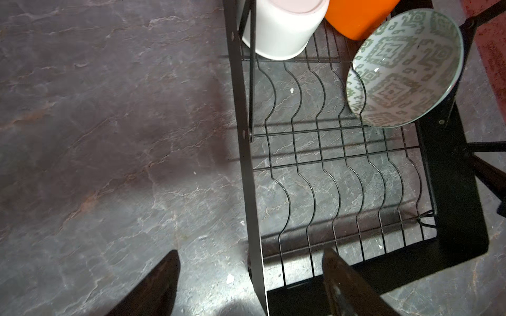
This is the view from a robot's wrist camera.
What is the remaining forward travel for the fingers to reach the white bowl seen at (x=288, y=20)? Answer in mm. approximately 159 millimetres
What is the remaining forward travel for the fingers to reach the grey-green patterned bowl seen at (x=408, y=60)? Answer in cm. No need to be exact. approximately 20 centimetres
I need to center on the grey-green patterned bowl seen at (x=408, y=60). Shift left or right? right
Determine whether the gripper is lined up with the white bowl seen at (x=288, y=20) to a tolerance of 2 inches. no
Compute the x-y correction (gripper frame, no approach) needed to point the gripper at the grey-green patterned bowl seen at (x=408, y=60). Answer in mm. right 209 millimetres, then up 89 millimetres
